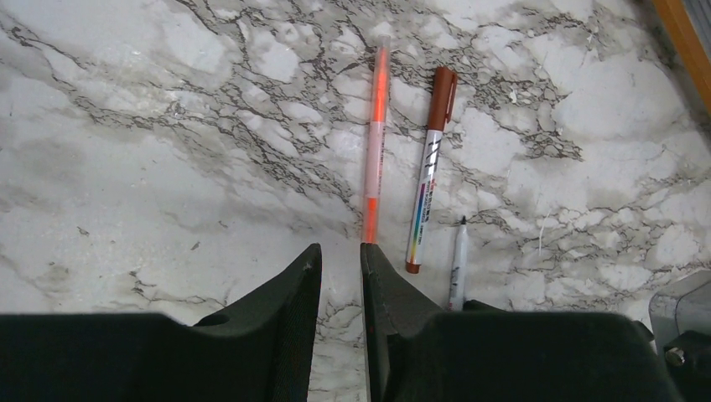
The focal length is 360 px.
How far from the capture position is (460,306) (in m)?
0.28

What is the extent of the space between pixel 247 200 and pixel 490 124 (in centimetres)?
17.9

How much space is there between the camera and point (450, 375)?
31 mm

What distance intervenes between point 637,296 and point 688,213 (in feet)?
0.33

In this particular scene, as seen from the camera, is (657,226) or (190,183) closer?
(190,183)

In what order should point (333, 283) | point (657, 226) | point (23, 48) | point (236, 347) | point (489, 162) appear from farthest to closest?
point (657, 226) → point (489, 162) → point (333, 283) → point (23, 48) → point (236, 347)

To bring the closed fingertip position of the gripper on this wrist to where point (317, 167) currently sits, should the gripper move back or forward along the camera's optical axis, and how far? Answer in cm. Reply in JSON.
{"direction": "forward", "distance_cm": 7.8}

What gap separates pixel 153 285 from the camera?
207 millimetres

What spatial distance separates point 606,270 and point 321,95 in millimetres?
308

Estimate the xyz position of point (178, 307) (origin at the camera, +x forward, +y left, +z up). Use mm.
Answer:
(213, 107, -60)

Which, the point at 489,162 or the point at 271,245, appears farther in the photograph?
the point at 489,162

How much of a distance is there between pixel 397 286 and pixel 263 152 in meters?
0.15

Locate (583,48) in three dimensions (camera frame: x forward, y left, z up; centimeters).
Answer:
(28.3, -17.7, 12.3)

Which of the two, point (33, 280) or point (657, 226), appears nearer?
point (33, 280)

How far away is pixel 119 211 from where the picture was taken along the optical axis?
19.4 cm

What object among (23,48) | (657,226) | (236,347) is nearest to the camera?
(236,347)

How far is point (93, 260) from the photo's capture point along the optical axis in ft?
0.64

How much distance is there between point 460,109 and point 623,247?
0.23 metres

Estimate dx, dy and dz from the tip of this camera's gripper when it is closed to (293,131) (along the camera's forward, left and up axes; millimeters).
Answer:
(69, 32, 63)

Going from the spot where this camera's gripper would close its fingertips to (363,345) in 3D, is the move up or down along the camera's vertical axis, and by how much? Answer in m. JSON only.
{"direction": "down", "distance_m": 0.082}

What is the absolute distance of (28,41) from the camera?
0.557 ft

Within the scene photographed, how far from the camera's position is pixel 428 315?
0.252 ft

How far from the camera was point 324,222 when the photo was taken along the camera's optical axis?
0.23 m

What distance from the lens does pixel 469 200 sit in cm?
27.1

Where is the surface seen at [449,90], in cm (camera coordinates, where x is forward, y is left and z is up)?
(23.9, -6.0, 7.6)

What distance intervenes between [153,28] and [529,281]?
0.32m

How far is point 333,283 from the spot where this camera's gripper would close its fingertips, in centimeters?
10.2
